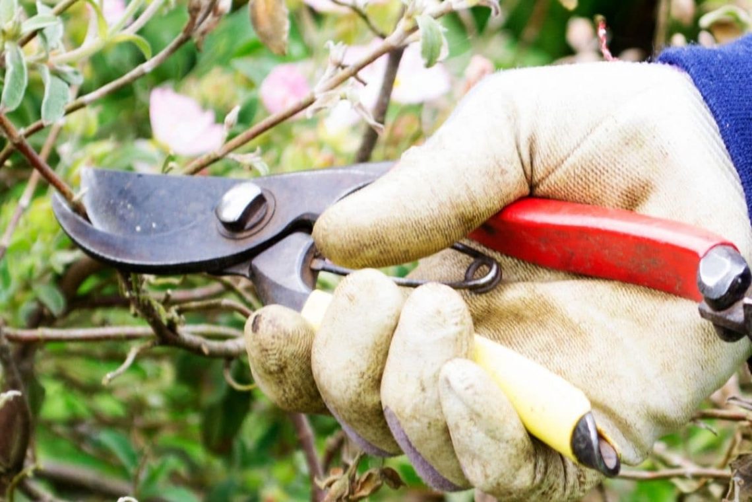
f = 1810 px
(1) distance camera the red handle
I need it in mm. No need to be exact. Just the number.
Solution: 533
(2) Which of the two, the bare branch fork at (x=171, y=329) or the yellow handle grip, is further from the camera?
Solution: bare branch fork
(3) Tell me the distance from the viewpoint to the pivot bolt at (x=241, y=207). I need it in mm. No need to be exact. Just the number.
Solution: 561
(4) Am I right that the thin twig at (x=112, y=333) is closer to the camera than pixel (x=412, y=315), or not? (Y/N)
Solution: N
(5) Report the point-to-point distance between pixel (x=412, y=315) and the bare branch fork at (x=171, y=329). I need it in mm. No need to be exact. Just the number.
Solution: 133
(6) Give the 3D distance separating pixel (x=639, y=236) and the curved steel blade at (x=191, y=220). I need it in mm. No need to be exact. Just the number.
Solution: 143
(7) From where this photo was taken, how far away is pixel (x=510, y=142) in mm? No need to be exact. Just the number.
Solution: 548
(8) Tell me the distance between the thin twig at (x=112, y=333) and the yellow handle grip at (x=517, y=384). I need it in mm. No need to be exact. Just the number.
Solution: 186
